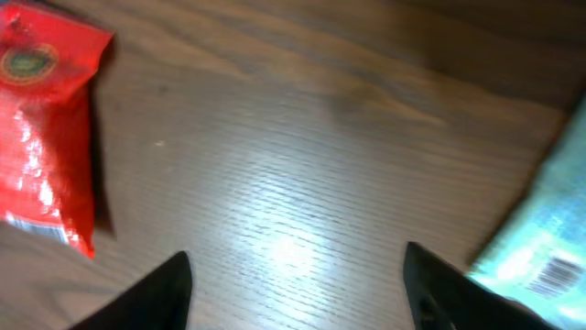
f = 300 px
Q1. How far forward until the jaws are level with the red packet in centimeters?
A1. Approximately 11.7 centimetres

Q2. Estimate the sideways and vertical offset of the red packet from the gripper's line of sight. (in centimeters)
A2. 14.4 centimetres to the left; 6.2 centimetres up

